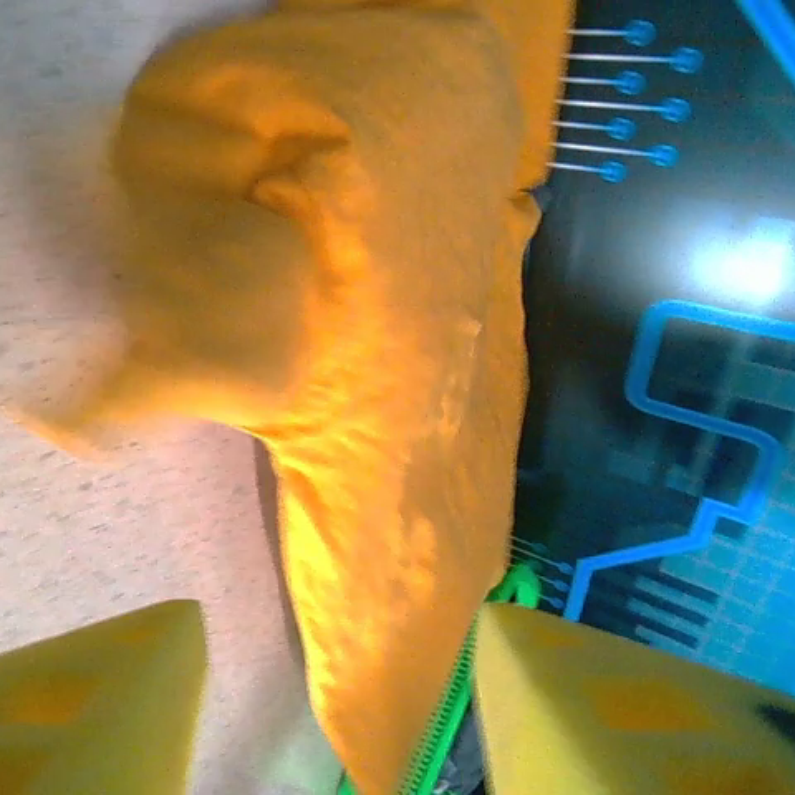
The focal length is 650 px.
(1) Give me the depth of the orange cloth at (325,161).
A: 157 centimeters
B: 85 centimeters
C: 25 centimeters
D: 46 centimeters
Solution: C
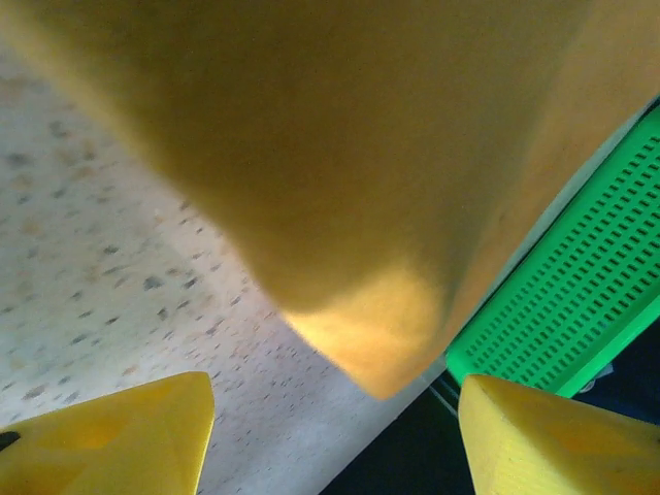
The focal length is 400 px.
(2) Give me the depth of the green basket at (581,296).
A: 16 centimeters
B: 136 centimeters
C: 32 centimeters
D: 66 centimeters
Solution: C
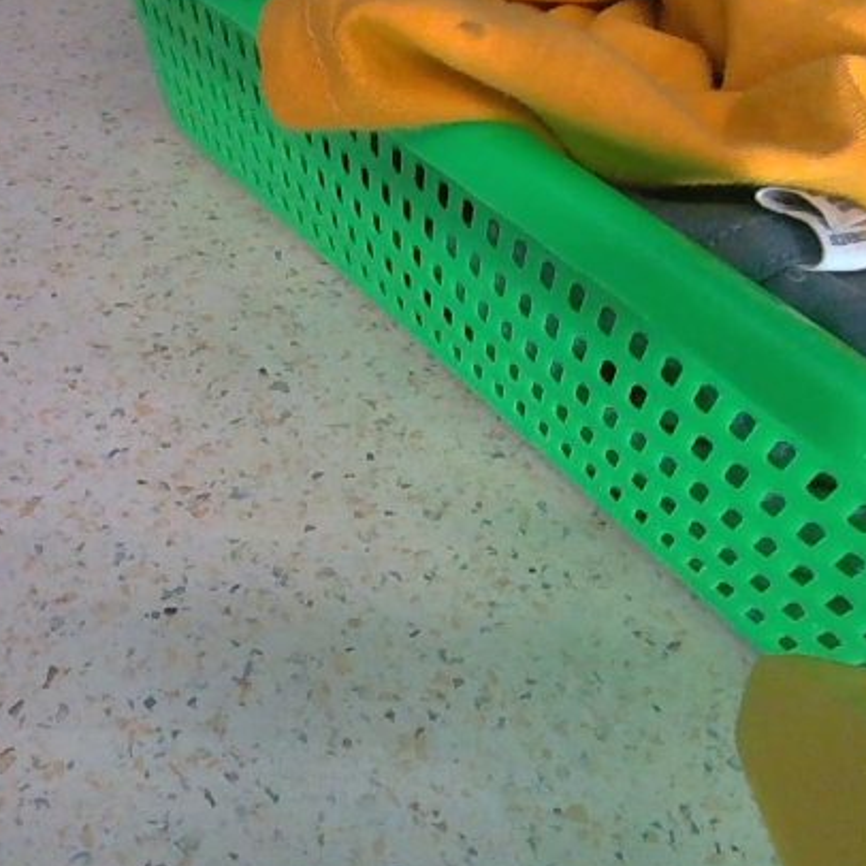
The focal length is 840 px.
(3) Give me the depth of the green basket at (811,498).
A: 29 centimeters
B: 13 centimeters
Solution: B
